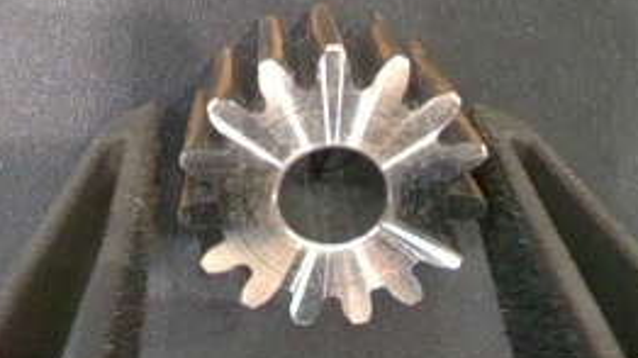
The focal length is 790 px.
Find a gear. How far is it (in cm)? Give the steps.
Location: (327, 169)
Edge pixels: (181, 164), (478, 164)
Size in the image = 478 - 181 = 297 px
Physical size ≈ 3.9 cm
Distance from the camera = focal length × physical size / size in the image = 790 × 3.9 / 297 = 10.4 cm
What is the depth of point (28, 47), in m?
0.125
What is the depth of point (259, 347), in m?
0.147
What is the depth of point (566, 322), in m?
0.081
